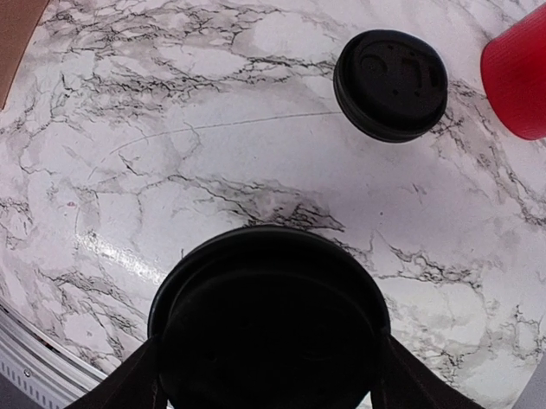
- foreground pick, pixel (200, 122) vs pixel (219, 304): Pixel (219, 304).
- farther from camera (pixel (261, 68) vs pixel (177, 315)): Pixel (261, 68).
- pixel (90, 255) depth value: 0.22 metres.
